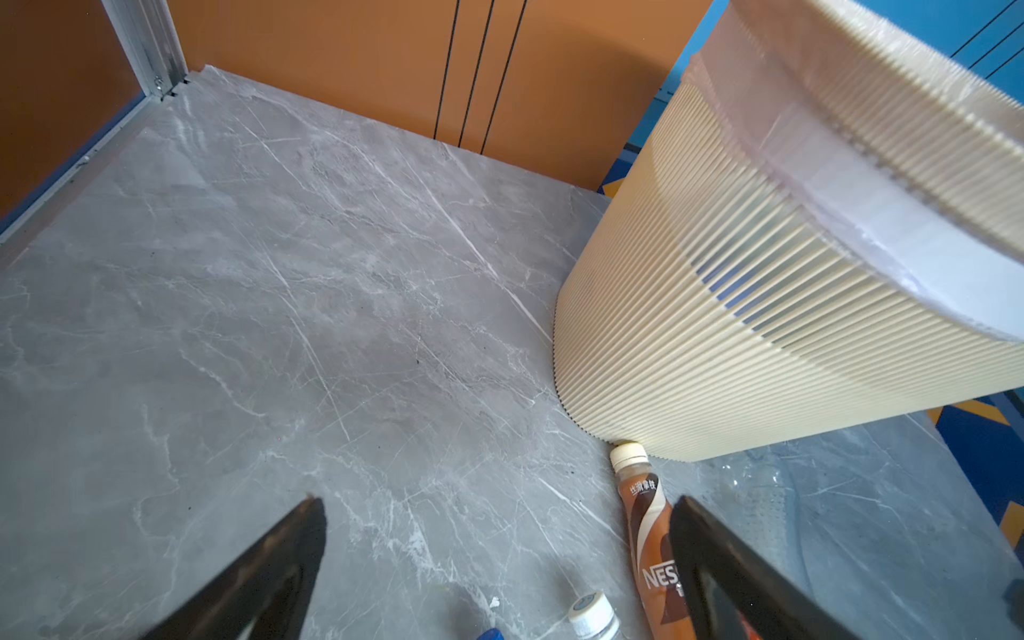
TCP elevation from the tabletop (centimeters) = 21.3
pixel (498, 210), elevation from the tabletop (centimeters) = 0.0
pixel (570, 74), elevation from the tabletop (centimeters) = 13.1
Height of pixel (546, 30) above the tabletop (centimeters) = 16.2
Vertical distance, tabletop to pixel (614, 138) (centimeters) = 7.7
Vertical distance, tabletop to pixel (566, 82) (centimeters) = 12.1
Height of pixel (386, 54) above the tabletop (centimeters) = 7.7
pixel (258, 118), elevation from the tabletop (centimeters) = 0.0
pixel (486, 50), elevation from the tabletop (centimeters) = 12.1
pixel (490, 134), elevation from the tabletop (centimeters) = 2.4
